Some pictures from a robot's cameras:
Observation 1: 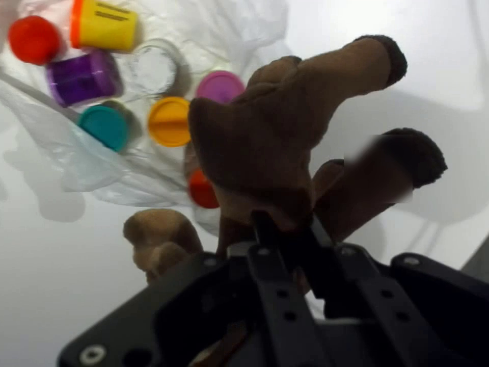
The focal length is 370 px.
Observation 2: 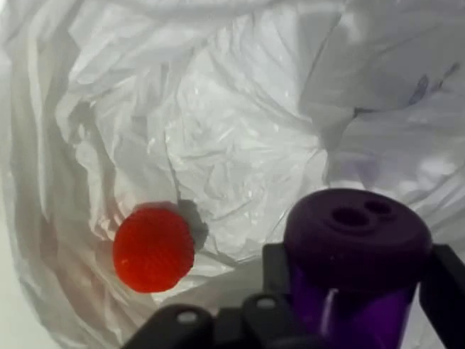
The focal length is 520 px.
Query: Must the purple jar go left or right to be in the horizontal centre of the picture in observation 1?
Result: right
